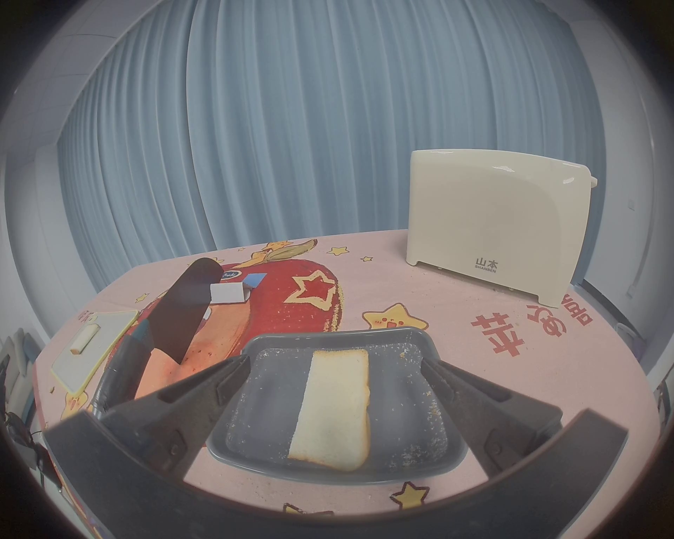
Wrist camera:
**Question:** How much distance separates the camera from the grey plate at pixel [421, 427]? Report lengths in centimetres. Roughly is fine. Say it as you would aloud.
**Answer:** Eight centimetres.

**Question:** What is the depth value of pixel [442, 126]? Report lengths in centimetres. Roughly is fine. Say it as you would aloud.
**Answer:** Sixty-six centimetres.

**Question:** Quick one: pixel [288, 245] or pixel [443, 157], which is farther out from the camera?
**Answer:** Pixel [288, 245].

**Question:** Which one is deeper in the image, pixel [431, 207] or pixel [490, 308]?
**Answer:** Pixel [431, 207].

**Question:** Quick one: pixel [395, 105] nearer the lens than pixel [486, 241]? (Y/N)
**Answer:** N.

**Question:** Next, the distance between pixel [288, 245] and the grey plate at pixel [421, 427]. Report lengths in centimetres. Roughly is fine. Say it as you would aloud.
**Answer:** Forty centimetres.

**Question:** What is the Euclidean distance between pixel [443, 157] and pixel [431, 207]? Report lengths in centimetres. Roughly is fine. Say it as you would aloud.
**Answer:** Six centimetres.

